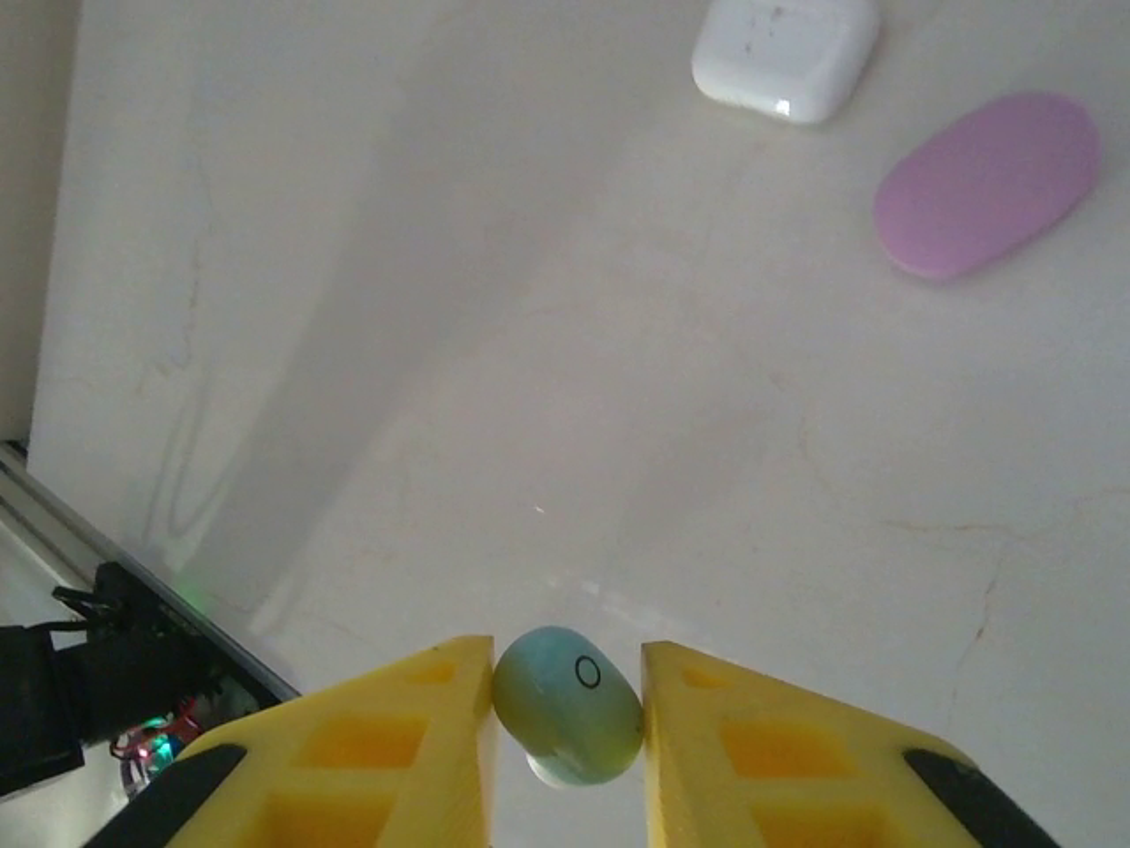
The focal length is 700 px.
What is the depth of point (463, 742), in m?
0.065
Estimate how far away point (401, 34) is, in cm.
34.7
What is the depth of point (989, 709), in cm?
22.3
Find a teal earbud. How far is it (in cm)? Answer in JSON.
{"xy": [571, 705], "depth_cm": 8.2}
